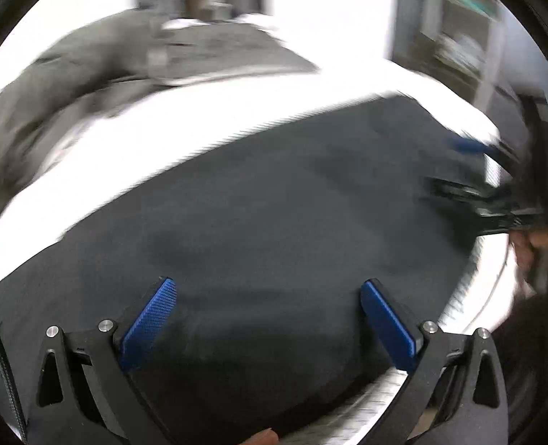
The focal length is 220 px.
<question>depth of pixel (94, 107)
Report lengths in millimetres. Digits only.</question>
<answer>436</answer>
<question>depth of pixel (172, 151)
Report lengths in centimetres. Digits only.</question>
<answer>30.7</answer>
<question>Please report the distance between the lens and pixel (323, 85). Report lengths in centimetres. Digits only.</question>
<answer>47.1</answer>
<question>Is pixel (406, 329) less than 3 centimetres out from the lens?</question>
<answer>No</answer>
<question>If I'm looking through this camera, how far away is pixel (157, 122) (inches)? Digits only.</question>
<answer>15.3</answer>
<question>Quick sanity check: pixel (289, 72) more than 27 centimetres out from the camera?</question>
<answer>Yes</answer>
